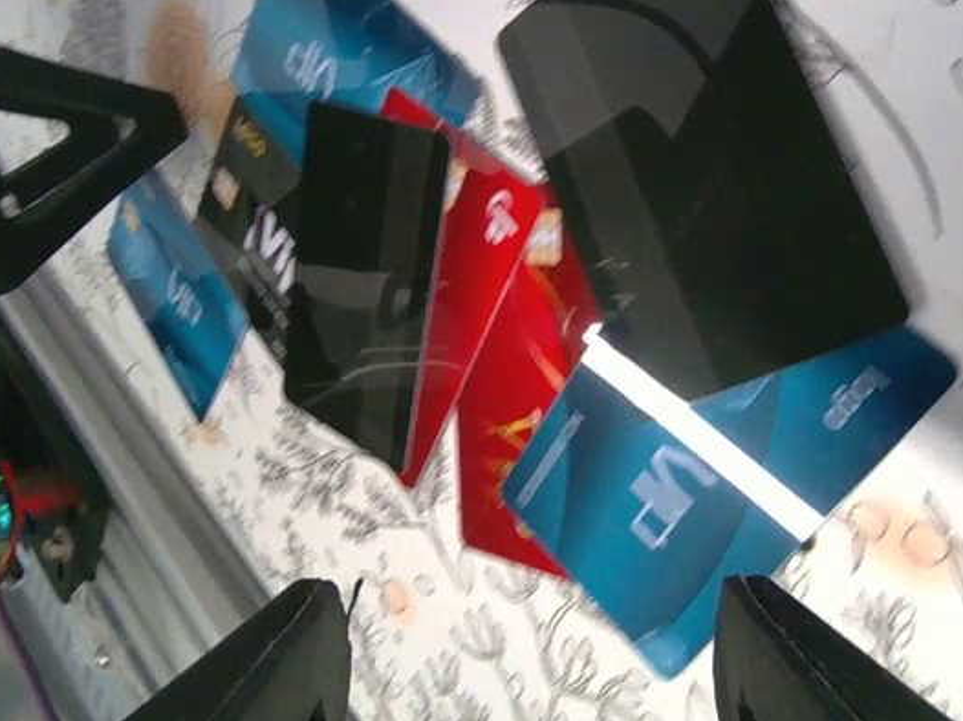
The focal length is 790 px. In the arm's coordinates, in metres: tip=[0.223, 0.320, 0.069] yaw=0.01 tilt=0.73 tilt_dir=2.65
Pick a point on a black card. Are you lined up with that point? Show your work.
Black card: at (718, 224)
Going straight down, the gripper lands at: (750, 497)
Gap right in the image ≈ -0.006 m
Gap up in the image ≈ 0.049 m
Image right, in the arm's axes = (cos(yaw), sin(yaw)) = (cos(0.01), sin(0.01)) = (1.000, 0.010)
Image up, in the arm's axes = (-sin(yaw), cos(yaw)) = (-0.010, 1.000)
Move = gap right × image right + gap up × image up = -0.006 × (1.000, 0.010) + 0.049 × (-0.010, 1.000) = (-0.006, 0.049) m
Target = tip + move = (0.223, 0.320) + (-0.006, 0.049) = (0.217, 0.369) m
Length of the move = √((-0.006)² + 0.049²) = 0.049 m
Lined up (within 0.02 m)? 0.049 ≥ 0.02, so no
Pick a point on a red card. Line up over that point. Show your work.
Red card: at (491, 215)
Going straight down, the gripper lands at: (750, 497)
Gap right in the image ≈ -0.058 m
Gap up in the image ≈ 0.053 m
Image right, in the arm's axes = (cos(yaw), sin(yaw)) = (cos(0.01), sin(0.01)) = (1.000, 0.010)
Image up, in the arm's axes = (-sin(yaw), cos(yaw)) = (-0.010, 1.000)
Move = gap right × image right + gap up × image up = -0.058 × (1.000, 0.010) + 0.053 × (-0.010, 1.000) = (-0.059, 0.052) m
Target = tip + move = (0.223, 0.320) + (-0.059, 0.052) = (0.164, 0.372) m
Length of the move = √((-0.059)² + 0.052²) = 0.079 m
Lined up to begin with (within 0.02 m)? 0.079 ≥ 0.02, so no
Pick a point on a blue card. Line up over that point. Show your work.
Blue card: at (335, 48)
Going straight down, the gripper lands at: (750, 497)
Gap right in the image ≈ -0.109 m
Gap up in the image ≈ 0.095 m
Image right, in the arm's axes = (cos(yaw), sin(yaw)) = (cos(0.01), sin(0.01)) = (1.000, 0.010)
Image up, in the arm's axes = (-sin(yaw), cos(yaw)) = (-0.010, 1.000)
Move = gap right × image right + gap up × image up = -0.109 × (1.000, 0.010) + 0.095 × (-0.010, 1.000) = (-0.110, 0.094) m
Target = tip + move = (0.223, 0.320) + (-0.110, 0.094) = (0.113, 0.414) m
Length of the move = √((-0.110)² + 0.094²) = 0.145 m
Lined up to begin with (within 0.02 m)? 0.145 ≥ 0.02, so no
